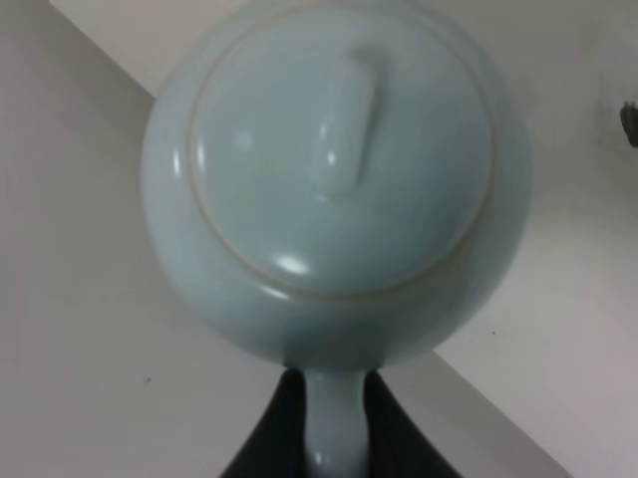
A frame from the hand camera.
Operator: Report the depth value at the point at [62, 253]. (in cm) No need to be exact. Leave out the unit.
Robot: 35
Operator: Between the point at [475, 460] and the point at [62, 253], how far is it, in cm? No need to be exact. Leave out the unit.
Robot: 28
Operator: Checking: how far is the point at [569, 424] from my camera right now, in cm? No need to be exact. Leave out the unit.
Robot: 36
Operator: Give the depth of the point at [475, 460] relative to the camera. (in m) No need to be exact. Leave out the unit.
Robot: 0.38
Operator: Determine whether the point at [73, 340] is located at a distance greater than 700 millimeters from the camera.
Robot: Nope.
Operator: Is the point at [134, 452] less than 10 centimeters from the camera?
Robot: Nope.
